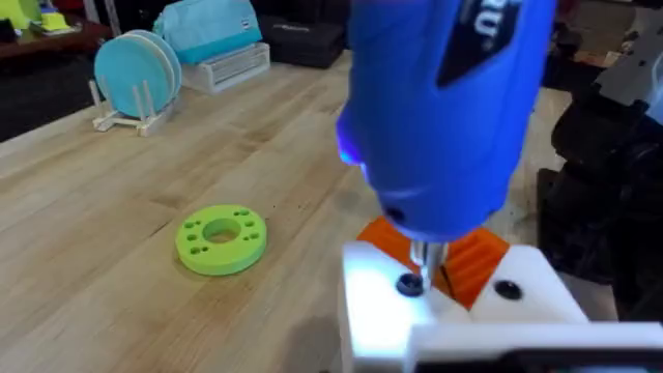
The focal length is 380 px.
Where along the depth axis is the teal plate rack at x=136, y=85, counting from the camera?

58.0 centimetres

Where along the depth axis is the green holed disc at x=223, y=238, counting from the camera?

40.3 centimetres

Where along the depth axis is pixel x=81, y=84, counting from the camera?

286.2 centimetres

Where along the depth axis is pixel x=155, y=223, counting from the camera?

42.2 centimetres

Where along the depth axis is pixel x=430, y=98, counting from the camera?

7.3 centimetres

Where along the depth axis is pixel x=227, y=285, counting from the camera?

35.8 centimetres

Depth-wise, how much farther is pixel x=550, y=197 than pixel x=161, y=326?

12.5 centimetres

